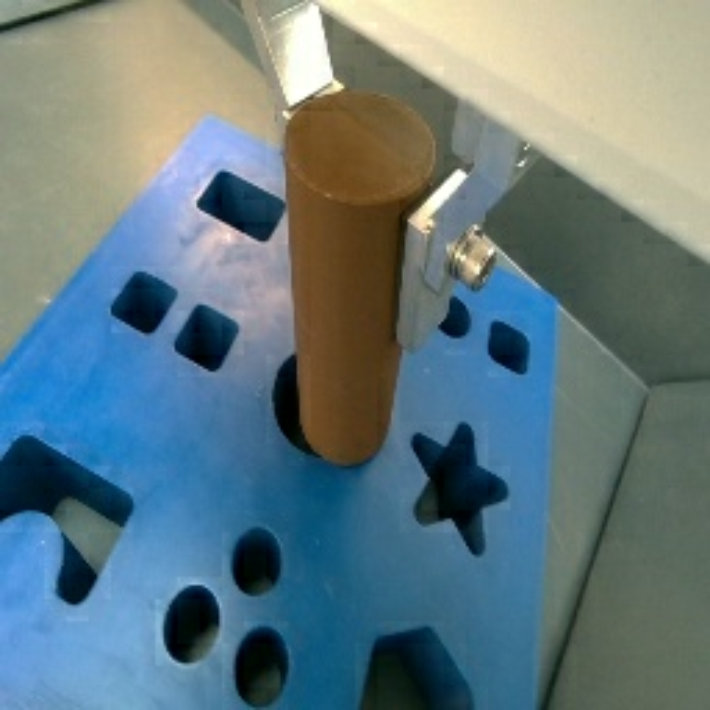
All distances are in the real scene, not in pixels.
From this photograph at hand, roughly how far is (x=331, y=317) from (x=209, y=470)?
7.9cm

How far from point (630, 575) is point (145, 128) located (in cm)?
37.9

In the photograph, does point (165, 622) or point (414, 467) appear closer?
point (165, 622)

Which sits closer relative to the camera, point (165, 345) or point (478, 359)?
point (165, 345)

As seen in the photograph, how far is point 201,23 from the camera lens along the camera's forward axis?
0.399m

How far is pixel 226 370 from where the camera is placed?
19.1cm

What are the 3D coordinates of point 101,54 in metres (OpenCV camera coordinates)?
(-0.202, -0.186, 0.352)

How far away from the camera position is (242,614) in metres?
0.151

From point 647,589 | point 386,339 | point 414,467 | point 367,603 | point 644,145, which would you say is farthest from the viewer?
point 647,589

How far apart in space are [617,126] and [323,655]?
0.470ft

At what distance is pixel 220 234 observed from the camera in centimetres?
22.5

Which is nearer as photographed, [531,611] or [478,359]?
[531,611]

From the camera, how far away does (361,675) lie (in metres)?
0.150

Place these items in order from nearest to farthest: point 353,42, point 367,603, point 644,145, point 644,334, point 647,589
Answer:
point 644,145, point 367,603, point 647,589, point 644,334, point 353,42

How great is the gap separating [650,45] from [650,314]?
0.278 meters

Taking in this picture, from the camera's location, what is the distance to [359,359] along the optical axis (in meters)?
0.135

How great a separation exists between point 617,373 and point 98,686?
326 mm

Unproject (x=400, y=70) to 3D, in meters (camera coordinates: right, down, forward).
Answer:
(0.043, -0.171, 0.346)

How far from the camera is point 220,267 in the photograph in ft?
0.706

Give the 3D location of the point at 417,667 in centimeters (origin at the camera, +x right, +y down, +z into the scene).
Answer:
(3.1, 10.2, 18.7)

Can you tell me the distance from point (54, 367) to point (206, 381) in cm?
6.1

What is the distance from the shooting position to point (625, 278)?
0.292m

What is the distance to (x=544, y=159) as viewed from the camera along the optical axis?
11.89 inches
